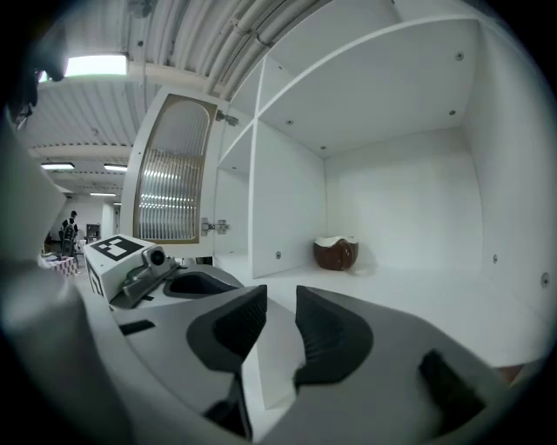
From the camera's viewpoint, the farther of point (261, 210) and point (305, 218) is point (305, 218).
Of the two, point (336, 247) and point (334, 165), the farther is point (334, 165).
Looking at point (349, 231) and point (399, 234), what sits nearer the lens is point (399, 234).
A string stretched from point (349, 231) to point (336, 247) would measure 111 mm.
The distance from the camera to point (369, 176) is 276 mm.
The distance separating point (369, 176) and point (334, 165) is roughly 105 mm.
